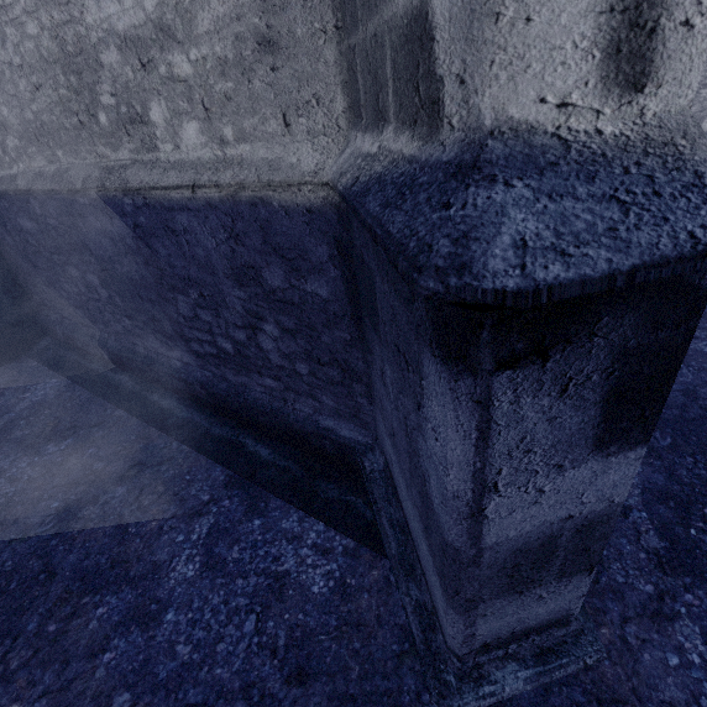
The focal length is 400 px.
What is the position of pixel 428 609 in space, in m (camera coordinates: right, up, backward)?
(0.39, -1.34, -2.07)

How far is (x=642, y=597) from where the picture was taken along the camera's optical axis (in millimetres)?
2425

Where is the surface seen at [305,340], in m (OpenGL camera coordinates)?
(-0.34, 0.10, -2.89)

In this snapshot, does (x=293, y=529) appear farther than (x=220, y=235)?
Yes

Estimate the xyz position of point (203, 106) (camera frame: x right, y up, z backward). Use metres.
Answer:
(-0.92, 1.51, -2.43)

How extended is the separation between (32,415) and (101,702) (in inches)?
146

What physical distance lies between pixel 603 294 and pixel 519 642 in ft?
5.88

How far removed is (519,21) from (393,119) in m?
0.69

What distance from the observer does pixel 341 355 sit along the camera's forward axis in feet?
9.04

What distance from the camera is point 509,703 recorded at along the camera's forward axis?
6.94ft

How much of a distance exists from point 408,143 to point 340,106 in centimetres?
99

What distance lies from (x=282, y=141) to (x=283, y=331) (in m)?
1.28

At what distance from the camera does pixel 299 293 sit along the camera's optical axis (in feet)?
8.55

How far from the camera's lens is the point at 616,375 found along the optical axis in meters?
1.03

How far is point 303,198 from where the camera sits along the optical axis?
2.13 m

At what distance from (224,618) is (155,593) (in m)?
0.59

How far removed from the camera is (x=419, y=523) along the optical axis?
6.20 ft

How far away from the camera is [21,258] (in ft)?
18.1

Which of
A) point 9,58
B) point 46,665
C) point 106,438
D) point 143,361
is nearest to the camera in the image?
point 46,665

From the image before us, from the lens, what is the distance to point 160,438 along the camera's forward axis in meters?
4.27

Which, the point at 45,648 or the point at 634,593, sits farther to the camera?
the point at 45,648

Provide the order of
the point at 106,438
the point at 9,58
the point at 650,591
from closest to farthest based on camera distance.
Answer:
1. the point at 650,591
2. the point at 9,58
3. the point at 106,438
